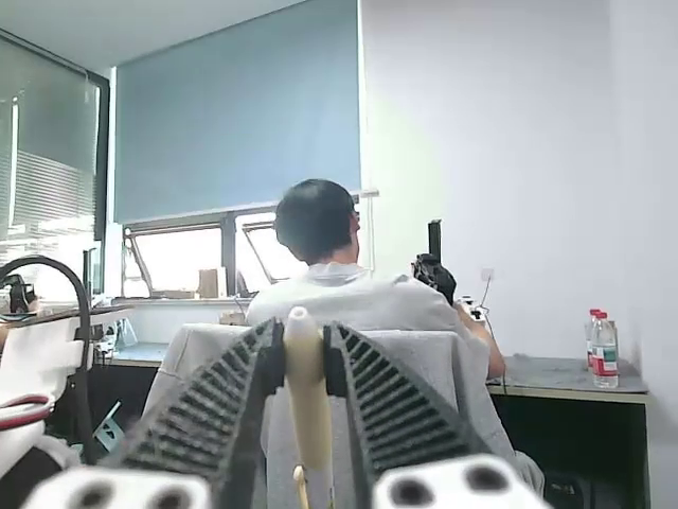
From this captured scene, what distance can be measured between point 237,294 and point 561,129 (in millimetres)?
1594

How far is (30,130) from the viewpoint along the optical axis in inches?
100.48

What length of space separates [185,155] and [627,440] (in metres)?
2.268

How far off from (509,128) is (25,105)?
95.25 inches

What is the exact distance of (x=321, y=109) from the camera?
219.5 cm

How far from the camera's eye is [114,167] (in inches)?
110.81

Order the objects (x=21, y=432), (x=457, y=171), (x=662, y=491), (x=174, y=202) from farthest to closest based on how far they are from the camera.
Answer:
(x=174, y=202) → (x=457, y=171) → (x=662, y=491) → (x=21, y=432)

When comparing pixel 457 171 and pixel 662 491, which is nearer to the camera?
pixel 662 491

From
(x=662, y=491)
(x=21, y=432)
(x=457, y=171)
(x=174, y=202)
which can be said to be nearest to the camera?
(x=21, y=432)

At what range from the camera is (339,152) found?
7.014 feet

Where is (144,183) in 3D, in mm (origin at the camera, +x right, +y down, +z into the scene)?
(-1054, -373, 2699)

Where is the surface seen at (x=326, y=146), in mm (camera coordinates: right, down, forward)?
(-27, -469, 2170)

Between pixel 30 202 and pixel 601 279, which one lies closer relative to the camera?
pixel 601 279

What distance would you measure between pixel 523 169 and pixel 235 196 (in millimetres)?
1346

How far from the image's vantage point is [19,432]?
155 mm

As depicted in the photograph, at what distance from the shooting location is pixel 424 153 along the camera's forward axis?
1.945 meters

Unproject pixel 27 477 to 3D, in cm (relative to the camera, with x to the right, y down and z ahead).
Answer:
(-9.9, 7.4, 15.6)

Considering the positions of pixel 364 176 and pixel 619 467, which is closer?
pixel 619 467

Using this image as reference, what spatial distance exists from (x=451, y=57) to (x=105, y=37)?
184.3 cm

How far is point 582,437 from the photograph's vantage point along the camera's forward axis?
1295 mm

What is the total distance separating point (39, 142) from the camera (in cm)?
258.1

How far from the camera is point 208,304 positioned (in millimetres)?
2428

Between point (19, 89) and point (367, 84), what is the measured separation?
1.858 meters
